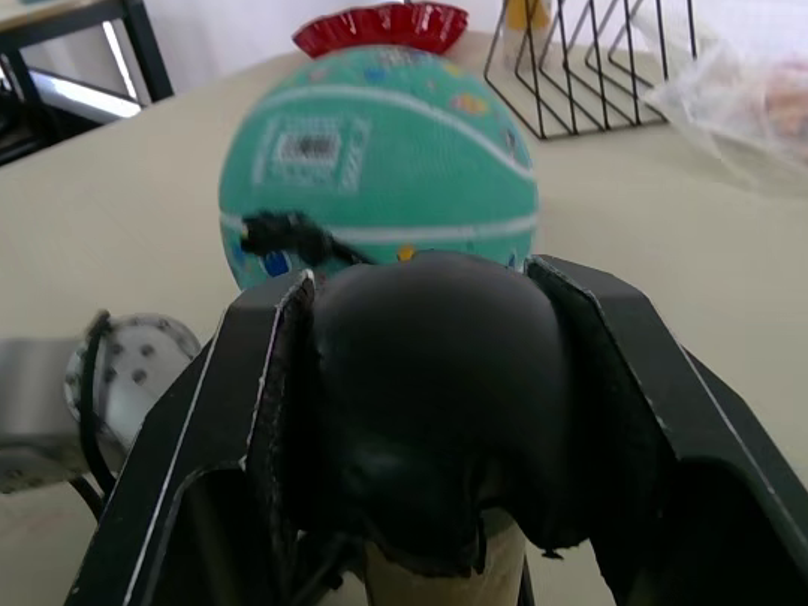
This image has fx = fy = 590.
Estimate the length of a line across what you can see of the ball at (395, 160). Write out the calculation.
Actual span ≈ 14.9 cm
Edges: (222, 174), (525, 150)
Span in pixels = √((525 − 222)² + (174 − 150)²) = 304 px
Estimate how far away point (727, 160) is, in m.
0.461
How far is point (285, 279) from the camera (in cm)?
7.9
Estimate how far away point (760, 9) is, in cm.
68.5
